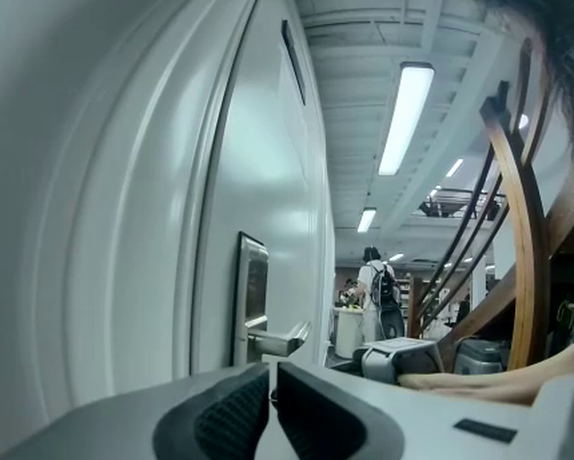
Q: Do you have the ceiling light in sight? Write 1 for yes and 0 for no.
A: 1
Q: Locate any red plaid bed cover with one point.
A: not in frame
